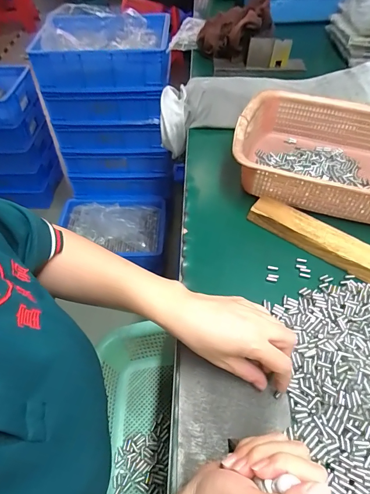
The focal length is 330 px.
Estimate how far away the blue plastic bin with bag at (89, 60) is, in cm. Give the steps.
Edge pixels: (26, 51), (169, 52)
Physical span ≈ 45.0 cm
Span in the image = √((169 - 26)² + (52 - 51)²) = 143 px
Depth = focal length · physical span / span in the image = 330 · 45.0 / 143 = 103.8 cm
